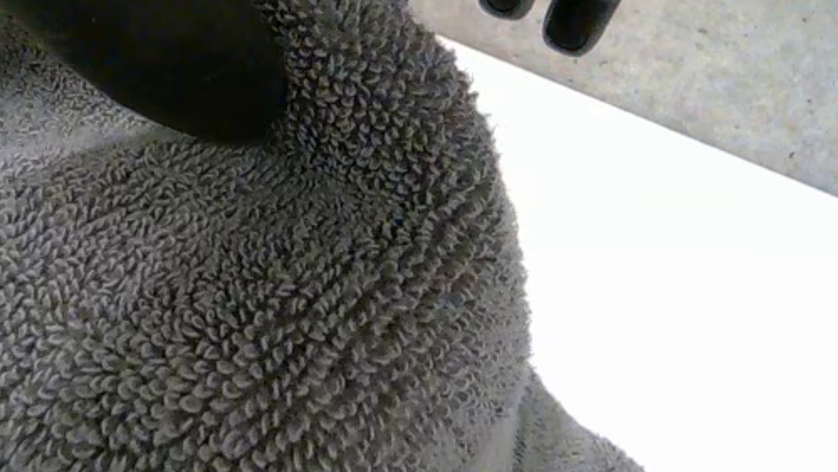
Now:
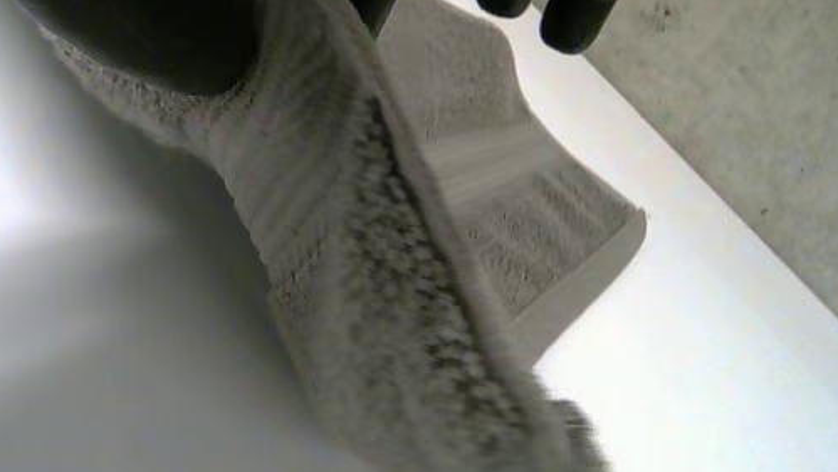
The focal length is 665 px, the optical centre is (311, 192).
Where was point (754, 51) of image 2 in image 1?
[706, 8]
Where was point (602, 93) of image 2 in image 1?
[578, 104]
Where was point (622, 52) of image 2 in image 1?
[579, 59]
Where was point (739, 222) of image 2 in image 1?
[773, 175]
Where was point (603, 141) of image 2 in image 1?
[607, 151]
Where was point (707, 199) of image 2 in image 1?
[732, 165]
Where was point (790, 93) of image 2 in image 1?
[760, 33]
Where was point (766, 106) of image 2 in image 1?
[743, 55]
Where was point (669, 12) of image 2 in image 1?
hidden
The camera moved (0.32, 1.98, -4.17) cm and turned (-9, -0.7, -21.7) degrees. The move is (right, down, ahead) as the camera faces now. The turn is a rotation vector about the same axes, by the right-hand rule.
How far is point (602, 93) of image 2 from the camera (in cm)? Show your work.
In image 1: (578, 104)
Lens distortion: small
Without the rotation = (578, 104) rotated by (9, 0.7, 21.7) degrees = (627, 108)
Parallax in x = 627 - 602 = 25 px
Pixels from centre = 627 - 311 = 316 px
Depth = (focal length · move right - pixels from centre · move ahead) / parallax = (665 · 0.32 - 316 · (-4.17)) / 25 = (212.8 - (-1317.72)) / 25 = 1530.52 / 25 = 61.2 cm
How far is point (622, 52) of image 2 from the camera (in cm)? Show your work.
In image 1: (579, 59)
Lens distortion: small
Without the rotation = (579, 59) rotated by (9, 0.7, 21.7) degrees = (648, 64)
Parallax in x = 648 - 622 = 26 px
Pixels from centre = 648 - 311 = 337 px
Depth = (focal length · move right - pixels from centre · move ahead) / parallax = (665 · 0.32 - 337 · (-4.17)) / 26 = (212.8 - (-1405.29)) / 26 = 1618.09 / 26 = 62.2 cm
